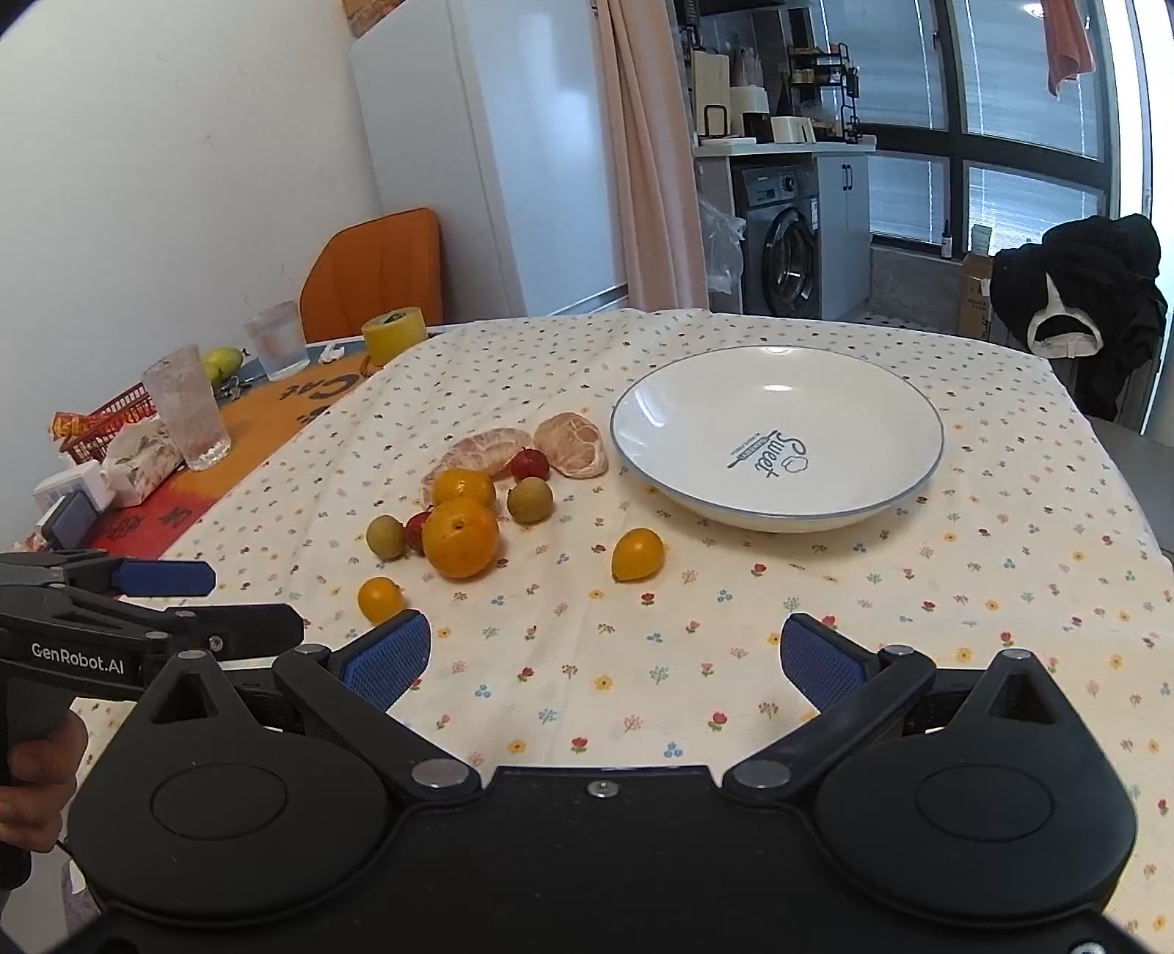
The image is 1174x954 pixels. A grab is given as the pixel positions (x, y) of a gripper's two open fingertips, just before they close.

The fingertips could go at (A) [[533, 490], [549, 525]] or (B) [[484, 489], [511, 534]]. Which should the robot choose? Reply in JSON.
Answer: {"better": "A", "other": "slips"}

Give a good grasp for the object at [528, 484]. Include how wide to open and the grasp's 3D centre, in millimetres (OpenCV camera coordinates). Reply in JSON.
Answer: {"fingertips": [[486, 514], [580, 503]], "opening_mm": 60, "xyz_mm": [-43, 14, 331]}

